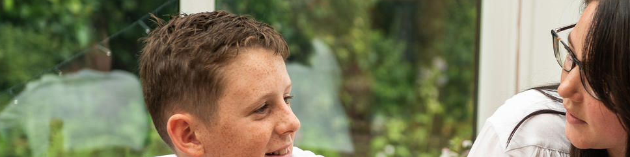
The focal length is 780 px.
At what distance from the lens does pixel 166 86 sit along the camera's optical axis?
1.26 metres

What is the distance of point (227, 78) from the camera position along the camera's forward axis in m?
1.21

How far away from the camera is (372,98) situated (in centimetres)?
285

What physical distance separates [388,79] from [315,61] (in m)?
0.29

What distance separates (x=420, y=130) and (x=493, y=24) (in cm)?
48

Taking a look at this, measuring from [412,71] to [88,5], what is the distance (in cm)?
115

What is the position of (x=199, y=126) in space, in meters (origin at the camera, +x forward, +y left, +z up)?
(1.23, 0.18, -0.07)

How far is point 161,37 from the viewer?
127 centimetres

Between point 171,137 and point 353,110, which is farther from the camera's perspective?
point 353,110

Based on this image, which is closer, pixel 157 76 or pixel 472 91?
pixel 157 76

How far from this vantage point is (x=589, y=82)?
1.19 meters

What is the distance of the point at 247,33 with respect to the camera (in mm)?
1249

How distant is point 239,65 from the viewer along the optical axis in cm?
121

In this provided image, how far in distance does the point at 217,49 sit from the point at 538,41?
5.39 ft

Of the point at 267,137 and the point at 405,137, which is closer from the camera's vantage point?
the point at 267,137

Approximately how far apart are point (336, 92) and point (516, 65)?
2.12 ft

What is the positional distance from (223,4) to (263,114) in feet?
4.83

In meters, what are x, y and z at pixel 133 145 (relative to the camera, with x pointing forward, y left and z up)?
(2.62, 0.60, -0.22)

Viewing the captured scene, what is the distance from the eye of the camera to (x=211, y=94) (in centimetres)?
122

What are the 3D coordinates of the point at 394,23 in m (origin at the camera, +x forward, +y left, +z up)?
(2.84, -0.29, 0.20)

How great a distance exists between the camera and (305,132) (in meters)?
2.80
